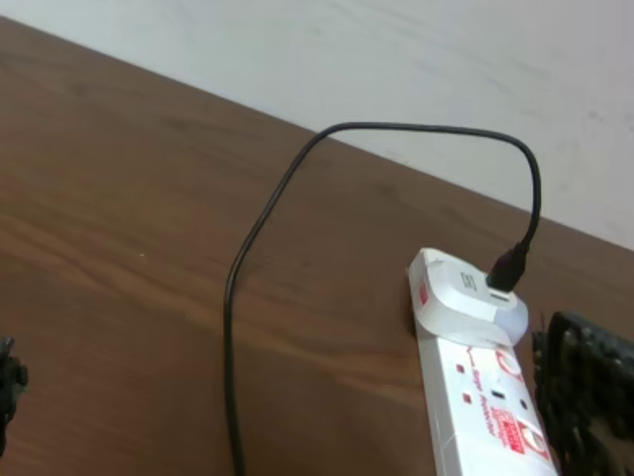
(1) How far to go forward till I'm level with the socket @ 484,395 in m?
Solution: 0.158 metres
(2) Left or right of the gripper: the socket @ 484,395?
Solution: right
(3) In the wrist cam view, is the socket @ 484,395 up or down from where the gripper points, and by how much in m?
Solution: 0.172 metres down
